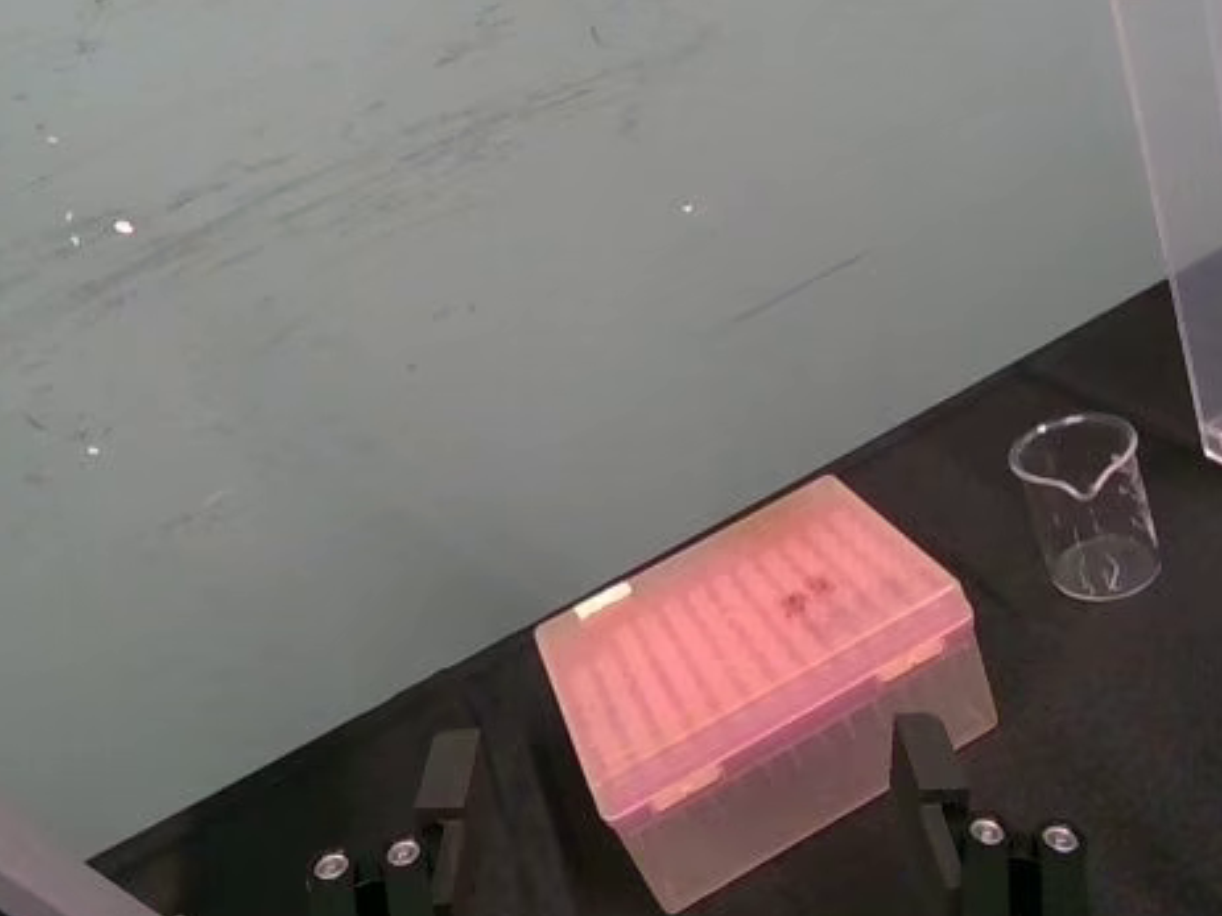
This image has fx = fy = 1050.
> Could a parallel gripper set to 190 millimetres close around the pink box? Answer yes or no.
Yes
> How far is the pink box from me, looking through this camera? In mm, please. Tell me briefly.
Depth: 310 millimetres.
